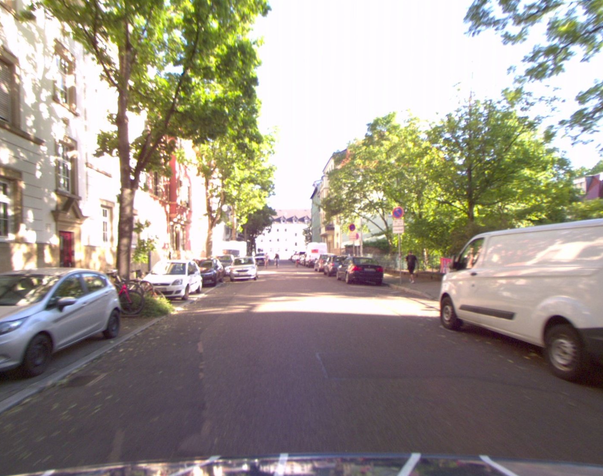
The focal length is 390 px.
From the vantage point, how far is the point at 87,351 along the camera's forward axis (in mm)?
7071

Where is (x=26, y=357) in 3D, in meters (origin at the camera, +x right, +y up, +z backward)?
(-3.71, -1.61, -4.99)

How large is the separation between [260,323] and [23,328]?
204 inches

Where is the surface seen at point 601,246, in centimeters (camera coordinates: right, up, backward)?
(335, -11, -454)

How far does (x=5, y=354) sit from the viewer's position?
15.4 feet

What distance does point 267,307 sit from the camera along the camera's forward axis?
469 inches

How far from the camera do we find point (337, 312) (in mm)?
10782

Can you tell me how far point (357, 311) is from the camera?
11.0 meters

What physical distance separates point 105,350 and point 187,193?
22313mm

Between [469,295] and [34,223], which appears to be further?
[34,223]

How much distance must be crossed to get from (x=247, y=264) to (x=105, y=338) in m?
16.4

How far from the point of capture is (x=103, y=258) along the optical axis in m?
15.4

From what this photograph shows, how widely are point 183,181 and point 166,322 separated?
18.9m

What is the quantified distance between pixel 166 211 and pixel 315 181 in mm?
56737

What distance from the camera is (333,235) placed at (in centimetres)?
5506

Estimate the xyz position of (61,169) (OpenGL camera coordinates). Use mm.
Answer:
(-7982, 2252, -12703)

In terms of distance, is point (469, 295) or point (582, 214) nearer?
point (469, 295)

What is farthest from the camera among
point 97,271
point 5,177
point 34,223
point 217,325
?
point 97,271

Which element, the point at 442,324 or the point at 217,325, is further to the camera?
the point at 217,325

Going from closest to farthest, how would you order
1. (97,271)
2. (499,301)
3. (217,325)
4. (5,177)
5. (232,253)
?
1. (499,301)
2. (217,325)
3. (5,177)
4. (97,271)
5. (232,253)

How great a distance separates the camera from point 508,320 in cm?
595

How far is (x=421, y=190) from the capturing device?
20.6 meters

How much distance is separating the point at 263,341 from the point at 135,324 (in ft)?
14.3
